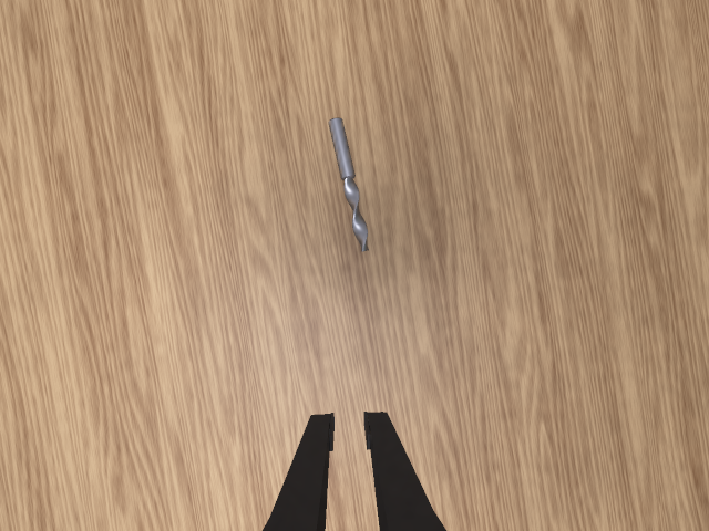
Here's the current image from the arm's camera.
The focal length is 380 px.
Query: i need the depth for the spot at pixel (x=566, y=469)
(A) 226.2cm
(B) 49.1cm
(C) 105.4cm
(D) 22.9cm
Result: D
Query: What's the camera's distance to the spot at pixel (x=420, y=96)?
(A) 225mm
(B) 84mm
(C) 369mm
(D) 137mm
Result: A
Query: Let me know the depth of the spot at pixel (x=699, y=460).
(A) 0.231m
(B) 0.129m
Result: A
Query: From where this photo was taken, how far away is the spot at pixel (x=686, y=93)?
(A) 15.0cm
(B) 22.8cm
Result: B
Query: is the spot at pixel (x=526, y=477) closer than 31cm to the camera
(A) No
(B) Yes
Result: B
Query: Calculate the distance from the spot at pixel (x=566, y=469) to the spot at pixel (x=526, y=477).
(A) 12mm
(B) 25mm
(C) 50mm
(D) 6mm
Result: B
